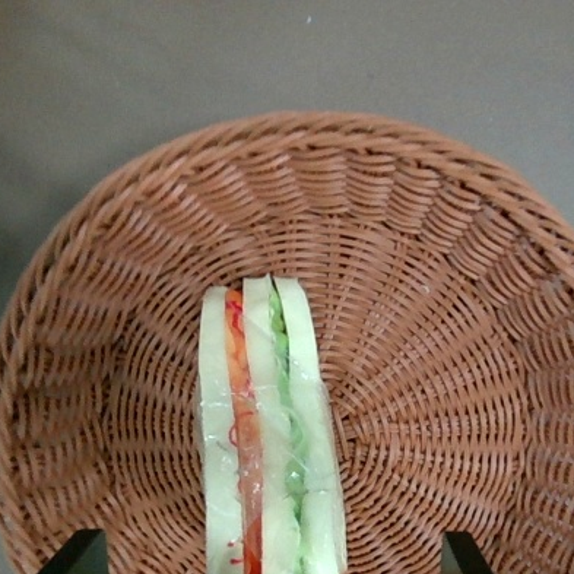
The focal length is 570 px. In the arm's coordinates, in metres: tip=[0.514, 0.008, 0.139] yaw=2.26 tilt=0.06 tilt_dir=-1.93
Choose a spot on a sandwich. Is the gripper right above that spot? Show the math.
Sandwich: pixel (268, 468)
Spot straight below the gripper: (289, 493)
Error right in the image ≈ -0.008 m
Error up in the image ≈ 0.007 m
Image right, in the arm's axes = (cos(yaw), sin(yaw)) = (cos(2.26), sin(2.26)) = (-0.636, 0.772)
Image up, in the arm's axes = (-sin(yaw), cos(yaw)) = (-0.772, -0.636)
Move = error right * image right + error up * image up = -0.008 * (-0.636, 0.772) + 0.007 * (-0.772, -0.636) = (0.000, -0.011) m
Target = tip + move = (0.514, 0.008) + (0.000, -0.011) = (0.514, -0.003) m
Length of the move = sqrt(0.000^2 + (-0.011)^2) = 0.011 m
Lined up (within 0.02 m)? 0.011 < 0.02, so yes
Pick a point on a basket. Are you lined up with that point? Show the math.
Basket: pixel (492, 336)
Spot straight below the gripper: (289, 493)
Error right in the image ≈ 0.094 m
Error up in the image ≈ 0.048 m
Image right, in the arm's axes = (cos(yaw), sin(yaw)) = (cos(2.26), sin(2.26)) = (-0.636, 0.772)
Image up, in the arm's axes = (-sin(yaw), cos(yaw)) = (-0.772, -0.636)
Move = error right * image right + error up * image up = 0.094 * (-0.636, 0.772) + 0.048 * (-0.772, -0.636) = (-0.097, 0.042) m
Target = tip + move = (0.514, 0.008) + (-0.097, 0.042) = (0.417, 0.050) m
Length of the move = sqrt((-0.097)^2 + 0.042^2) = 0.106 m
Lined up (within 0.02 m)? 0.106 >= 0.02, so no
